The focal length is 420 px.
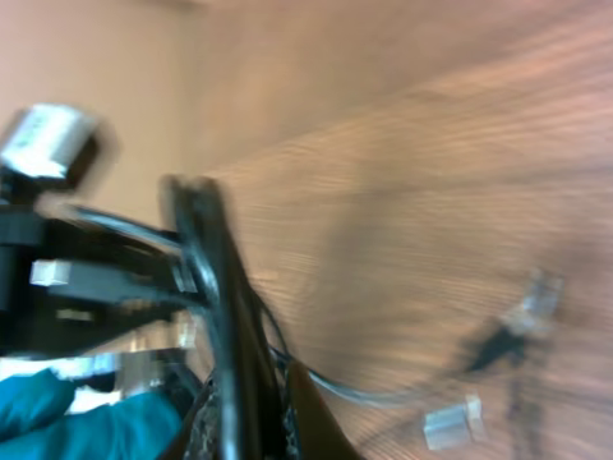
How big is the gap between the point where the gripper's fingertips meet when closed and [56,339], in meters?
0.135

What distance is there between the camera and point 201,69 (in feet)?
2.752

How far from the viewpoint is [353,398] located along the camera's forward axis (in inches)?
15.40

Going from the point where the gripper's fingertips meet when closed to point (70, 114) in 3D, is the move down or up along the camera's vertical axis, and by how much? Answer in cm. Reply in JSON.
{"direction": "up", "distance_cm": 9.7}

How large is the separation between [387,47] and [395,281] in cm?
19.7

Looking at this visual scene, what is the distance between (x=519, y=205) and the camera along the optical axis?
25.7 cm

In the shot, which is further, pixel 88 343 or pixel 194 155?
pixel 194 155

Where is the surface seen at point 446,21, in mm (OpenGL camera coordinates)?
(100, 151, -304)

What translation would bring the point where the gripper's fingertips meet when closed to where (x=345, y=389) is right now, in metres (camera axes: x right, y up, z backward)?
(0.044, -0.118, -0.306)

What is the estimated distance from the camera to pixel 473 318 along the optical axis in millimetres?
282

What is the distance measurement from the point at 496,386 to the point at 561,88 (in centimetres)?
17.9

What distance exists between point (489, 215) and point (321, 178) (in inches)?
7.94

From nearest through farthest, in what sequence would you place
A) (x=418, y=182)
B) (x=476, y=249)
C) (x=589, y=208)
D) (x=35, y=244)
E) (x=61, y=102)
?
1. (x=35, y=244)
2. (x=589, y=208)
3. (x=476, y=249)
4. (x=418, y=182)
5. (x=61, y=102)

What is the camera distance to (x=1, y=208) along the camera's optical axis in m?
0.171

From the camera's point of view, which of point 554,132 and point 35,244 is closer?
point 35,244

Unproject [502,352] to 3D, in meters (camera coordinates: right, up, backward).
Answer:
(0.120, -0.075, -0.264)

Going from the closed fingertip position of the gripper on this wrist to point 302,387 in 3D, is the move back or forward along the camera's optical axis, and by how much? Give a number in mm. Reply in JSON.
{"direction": "back", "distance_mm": 18}

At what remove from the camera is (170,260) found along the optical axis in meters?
0.213

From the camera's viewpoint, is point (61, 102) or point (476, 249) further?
point (61, 102)

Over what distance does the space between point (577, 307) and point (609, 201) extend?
0.057 meters

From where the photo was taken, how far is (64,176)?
211mm

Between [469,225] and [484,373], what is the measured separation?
0.315 feet

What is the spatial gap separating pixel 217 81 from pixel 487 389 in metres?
0.664

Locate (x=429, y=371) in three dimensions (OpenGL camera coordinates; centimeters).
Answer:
(9.0, -10.4, -31.4)

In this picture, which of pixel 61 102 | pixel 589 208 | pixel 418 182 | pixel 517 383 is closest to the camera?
pixel 589 208

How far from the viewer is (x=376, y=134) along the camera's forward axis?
368mm

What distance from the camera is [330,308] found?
0.424 meters
